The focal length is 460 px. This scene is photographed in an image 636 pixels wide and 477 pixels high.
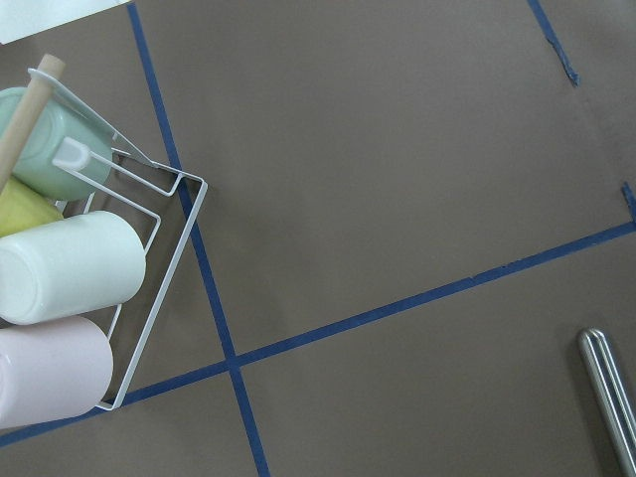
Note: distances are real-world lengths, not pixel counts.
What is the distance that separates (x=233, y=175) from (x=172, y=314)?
146 millimetres

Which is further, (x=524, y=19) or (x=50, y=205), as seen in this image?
(x=524, y=19)

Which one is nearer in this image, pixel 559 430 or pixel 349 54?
pixel 559 430

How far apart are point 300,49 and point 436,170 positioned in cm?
18.9

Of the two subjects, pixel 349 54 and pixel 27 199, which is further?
pixel 349 54

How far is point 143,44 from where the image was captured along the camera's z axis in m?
0.489

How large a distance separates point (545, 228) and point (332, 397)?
252 mm

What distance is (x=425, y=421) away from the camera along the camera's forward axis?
0.407 meters

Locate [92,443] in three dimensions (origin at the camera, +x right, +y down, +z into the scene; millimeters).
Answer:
(-205, 184, 419)

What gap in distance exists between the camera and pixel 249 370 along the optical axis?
0.423m

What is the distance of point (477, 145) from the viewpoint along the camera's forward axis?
1.475 feet

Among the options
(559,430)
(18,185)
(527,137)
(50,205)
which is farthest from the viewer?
(527,137)

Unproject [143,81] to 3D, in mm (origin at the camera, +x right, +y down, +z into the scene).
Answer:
(-182, -166, 481)

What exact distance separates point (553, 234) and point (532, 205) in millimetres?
33

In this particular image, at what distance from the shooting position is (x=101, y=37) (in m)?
0.493

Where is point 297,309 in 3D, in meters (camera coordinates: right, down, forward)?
(-0.020, 0.064, 0.431)

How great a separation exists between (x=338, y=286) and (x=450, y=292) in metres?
0.103

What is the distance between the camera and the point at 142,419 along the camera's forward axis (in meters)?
0.420

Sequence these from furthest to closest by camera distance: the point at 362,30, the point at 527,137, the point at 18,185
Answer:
the point at 362,30
the point at 527,137
the point at 18,185

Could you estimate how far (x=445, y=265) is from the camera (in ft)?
1.413

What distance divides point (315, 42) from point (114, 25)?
0.218 m

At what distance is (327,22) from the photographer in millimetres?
482

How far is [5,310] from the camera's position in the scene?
0.955ft
